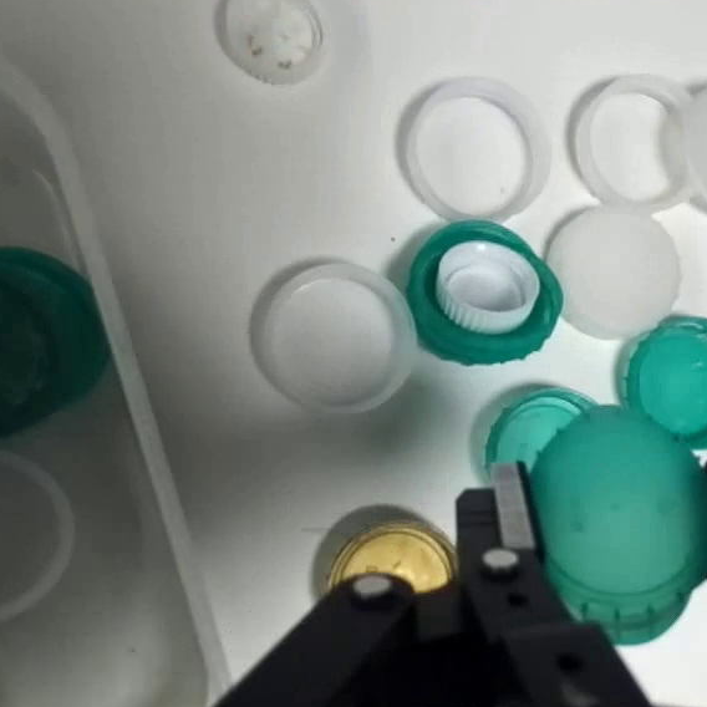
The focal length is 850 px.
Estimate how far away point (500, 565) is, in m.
0.12
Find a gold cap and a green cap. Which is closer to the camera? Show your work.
Gold cap: at (401, 553), depth ≈ 23.4 cm
Green cap: at (625, 523), depth ≈ 15.5 cm
Compare the depths: 15.5 < 23.4
Closer to the camera: green cap
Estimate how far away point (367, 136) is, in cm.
23.8
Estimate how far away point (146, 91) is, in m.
0.22
